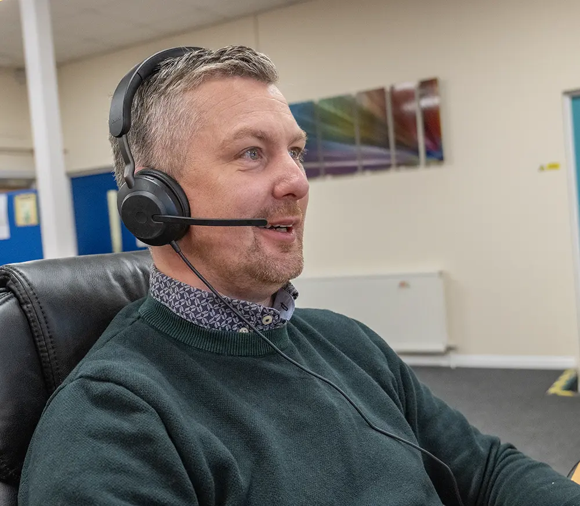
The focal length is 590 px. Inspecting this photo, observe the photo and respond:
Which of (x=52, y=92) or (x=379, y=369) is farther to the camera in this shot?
(x=52, y=92)

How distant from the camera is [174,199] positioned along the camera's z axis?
0.89 meters

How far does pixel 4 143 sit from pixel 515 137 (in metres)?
4.04

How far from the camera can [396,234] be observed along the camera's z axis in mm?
4191

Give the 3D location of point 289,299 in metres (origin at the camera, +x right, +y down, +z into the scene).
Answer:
(0.00, 0.08, 0.99)

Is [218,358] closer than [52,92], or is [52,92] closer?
[218,358]

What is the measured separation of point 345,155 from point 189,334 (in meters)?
3.59

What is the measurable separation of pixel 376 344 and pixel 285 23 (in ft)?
12.3

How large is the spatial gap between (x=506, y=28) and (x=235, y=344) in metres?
3.61

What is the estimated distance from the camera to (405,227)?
13.6 ft

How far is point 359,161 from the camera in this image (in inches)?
167

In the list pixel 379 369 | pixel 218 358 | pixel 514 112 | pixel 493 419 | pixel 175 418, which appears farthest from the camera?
pixel 514 112

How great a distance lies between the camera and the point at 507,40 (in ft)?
12.4

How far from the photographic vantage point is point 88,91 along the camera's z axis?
5109 millimetres

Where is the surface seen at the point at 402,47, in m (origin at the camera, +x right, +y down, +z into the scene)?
(0.77, -1.40, 4.05)

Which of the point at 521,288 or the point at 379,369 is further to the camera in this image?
the point at 521,288

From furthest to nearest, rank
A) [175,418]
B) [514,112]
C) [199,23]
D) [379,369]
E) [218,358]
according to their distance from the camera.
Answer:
[199,23] > [514,112] > [379,369] > [218,358] > [175,418]

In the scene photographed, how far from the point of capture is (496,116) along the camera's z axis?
3.85 metres

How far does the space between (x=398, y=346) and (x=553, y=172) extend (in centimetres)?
155

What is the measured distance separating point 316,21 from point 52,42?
1.91 meters

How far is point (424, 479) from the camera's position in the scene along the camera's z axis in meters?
0.90

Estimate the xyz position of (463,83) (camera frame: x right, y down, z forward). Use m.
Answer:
(1.15, -1.12, 3.92)

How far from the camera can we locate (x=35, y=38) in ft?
10.0
